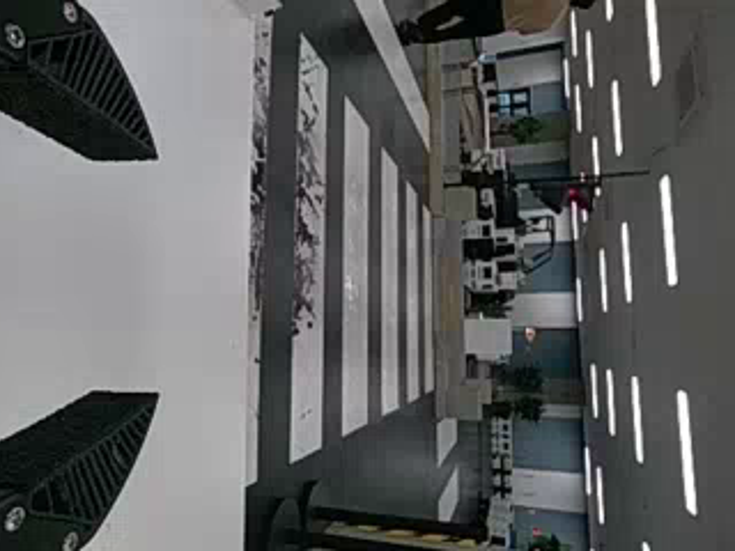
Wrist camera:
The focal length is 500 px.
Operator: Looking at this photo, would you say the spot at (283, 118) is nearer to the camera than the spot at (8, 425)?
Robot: Nope
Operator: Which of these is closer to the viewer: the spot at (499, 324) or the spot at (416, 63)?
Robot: The nearer one is the spot at (416, 63).
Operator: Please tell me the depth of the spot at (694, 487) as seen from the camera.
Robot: The camera is 5.35 m from the spot at (694, 487).
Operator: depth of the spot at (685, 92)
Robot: I'd estimate 5.13 m.
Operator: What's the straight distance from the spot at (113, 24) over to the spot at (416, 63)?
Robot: Looks like 6.13 m.
